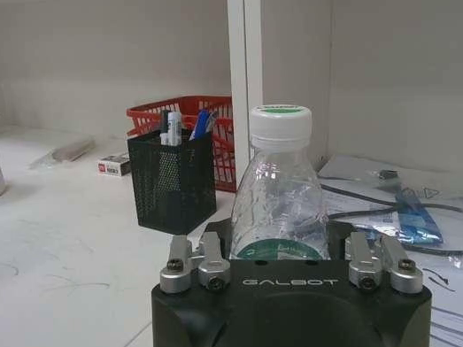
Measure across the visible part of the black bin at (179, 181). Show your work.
Actual size ≈ 9.6 cm
Endpoints: (133, 185), (213, 179)
Size in pixels = √((213 - 133)² + (185 - 179)²) = 80 px
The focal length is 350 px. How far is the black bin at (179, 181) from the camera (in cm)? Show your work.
Depth = focal length × actual size / size in pixels = 350 × 9.6 / 80 = 42.0 cm
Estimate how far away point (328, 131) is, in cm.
59.7
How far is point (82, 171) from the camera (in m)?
0.625
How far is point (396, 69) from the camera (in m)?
0.522
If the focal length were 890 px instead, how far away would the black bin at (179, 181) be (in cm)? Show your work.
Depth = focal length × actual size / size in pixels = 890 × 9.6 / 80 = 106.8 cm
